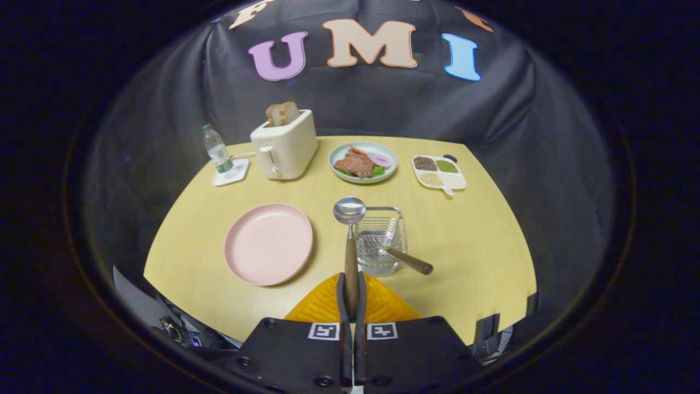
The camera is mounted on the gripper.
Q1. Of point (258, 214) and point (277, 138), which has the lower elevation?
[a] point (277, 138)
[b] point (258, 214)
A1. b

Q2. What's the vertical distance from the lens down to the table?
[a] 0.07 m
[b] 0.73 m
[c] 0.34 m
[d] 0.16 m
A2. c

